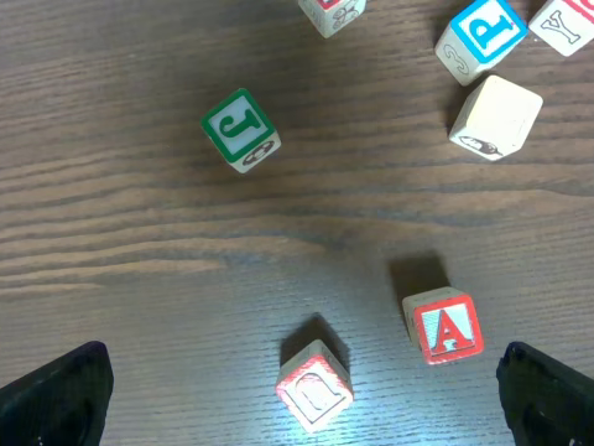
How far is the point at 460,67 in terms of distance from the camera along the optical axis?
0.716ft

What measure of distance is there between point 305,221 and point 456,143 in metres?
0.097

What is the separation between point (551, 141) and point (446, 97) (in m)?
0.065

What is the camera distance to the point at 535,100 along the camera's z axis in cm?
19.9

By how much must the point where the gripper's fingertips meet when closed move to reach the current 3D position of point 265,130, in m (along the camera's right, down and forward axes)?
(-0.016, -0.081, 0.111)

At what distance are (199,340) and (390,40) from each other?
208mm

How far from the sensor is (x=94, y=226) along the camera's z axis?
24.1 cm

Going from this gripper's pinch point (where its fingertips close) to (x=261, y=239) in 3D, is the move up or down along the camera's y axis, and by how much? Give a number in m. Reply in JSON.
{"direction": "up", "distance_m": 0.024}

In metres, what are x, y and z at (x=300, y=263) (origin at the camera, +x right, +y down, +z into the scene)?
(0.002, 0.023, 0.233)

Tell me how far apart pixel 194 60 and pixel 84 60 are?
0.225ft

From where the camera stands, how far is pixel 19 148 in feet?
0.804

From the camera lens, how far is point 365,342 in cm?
22.9

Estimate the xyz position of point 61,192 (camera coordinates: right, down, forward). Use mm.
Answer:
(-142, -18, 242)

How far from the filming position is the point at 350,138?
0.767 ft

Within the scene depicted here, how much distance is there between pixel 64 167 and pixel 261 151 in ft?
0.405

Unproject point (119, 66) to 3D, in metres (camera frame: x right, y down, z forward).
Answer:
(-0.108, -0.095, 0.243)

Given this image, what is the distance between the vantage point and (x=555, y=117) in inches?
8.97

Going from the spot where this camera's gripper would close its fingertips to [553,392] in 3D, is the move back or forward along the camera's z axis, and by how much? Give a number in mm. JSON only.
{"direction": "back", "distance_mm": 24}

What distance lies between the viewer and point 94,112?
243mm

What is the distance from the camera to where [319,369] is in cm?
19.9

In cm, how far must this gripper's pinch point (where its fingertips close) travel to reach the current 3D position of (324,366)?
11.1

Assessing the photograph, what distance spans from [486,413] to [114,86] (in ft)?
0.951
